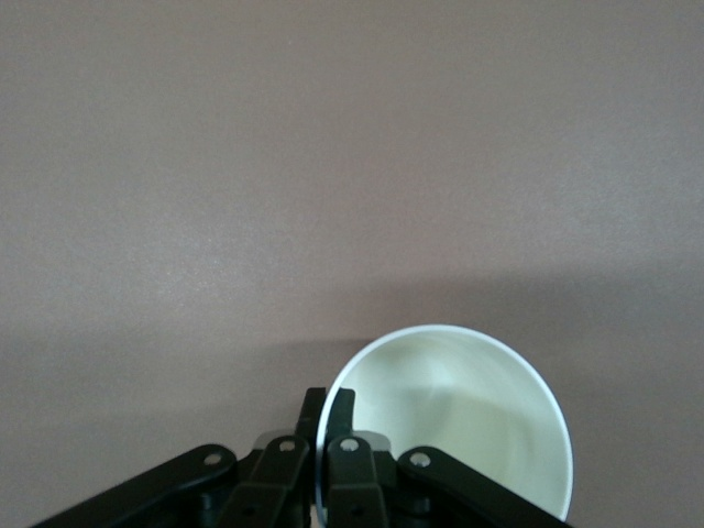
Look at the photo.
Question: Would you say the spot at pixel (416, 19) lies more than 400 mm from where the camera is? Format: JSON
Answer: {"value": false}

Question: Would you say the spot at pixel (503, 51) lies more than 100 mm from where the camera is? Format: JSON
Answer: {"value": true}

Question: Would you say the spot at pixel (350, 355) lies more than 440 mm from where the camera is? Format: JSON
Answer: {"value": false}

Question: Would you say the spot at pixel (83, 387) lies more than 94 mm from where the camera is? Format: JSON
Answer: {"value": true}

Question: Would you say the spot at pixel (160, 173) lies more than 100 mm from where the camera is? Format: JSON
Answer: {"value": true}

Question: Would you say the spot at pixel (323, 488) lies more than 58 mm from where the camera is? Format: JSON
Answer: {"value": true}

